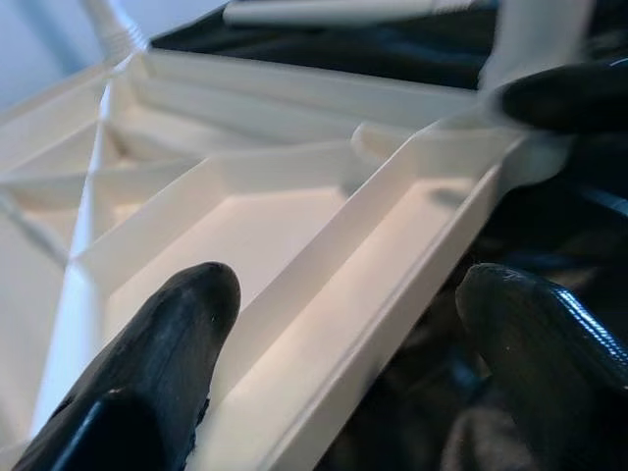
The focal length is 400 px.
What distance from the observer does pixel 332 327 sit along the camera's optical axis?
14.6cm

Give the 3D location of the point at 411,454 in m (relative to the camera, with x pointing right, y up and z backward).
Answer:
(0.028, -0.067, -0.120)

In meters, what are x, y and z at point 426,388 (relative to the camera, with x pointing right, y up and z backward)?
(0.036, -0.052, -0.134)

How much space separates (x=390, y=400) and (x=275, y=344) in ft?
0.15

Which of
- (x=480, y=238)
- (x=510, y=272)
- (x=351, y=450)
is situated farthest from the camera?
(x=480, y=238)

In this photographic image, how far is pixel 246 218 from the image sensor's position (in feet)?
0.70

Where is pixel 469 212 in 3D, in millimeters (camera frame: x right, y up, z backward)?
(57, 8, -151)

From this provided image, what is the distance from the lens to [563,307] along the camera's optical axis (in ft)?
0.23

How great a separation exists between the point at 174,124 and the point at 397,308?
25.2cm

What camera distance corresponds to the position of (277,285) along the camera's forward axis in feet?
0.49

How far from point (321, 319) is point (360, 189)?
2.27 inches

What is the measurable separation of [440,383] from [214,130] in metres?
0.23

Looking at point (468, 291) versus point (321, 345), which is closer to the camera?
point (468, 291)

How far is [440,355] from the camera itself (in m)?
0.14

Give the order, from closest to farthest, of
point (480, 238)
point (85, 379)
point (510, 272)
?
1. point (85, 379)
2. point (510, 272)
3. point (480, 238)

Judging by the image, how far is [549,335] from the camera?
6.9cm

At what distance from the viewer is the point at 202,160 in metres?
0.23

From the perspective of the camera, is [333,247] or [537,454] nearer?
[537,454]

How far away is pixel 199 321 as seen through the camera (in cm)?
7.8

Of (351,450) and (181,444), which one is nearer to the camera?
(181,444)

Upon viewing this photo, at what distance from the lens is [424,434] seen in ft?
0.41

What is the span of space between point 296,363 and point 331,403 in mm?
25
